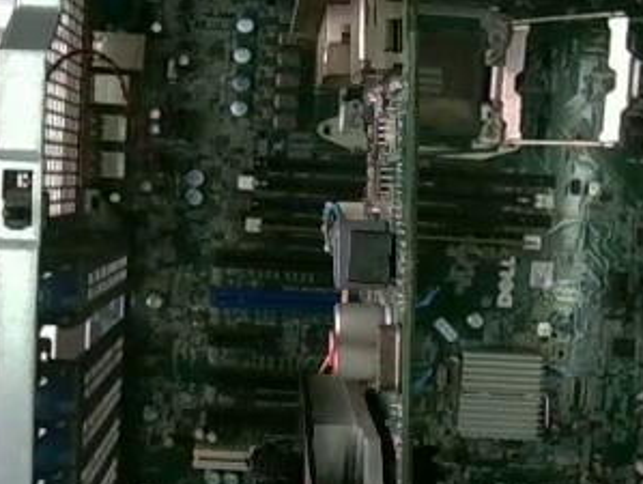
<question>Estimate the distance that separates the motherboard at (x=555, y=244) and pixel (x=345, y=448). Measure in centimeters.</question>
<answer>32.9</answer>
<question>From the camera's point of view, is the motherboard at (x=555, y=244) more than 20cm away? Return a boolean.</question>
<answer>true</answer>
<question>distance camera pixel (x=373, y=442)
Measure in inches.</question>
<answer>5.1</answer>
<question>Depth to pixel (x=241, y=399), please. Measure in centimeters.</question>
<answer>43.7</answer>
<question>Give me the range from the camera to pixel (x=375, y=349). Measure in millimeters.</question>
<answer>142</answer>
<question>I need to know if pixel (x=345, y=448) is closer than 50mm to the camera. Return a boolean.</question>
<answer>false</answer>
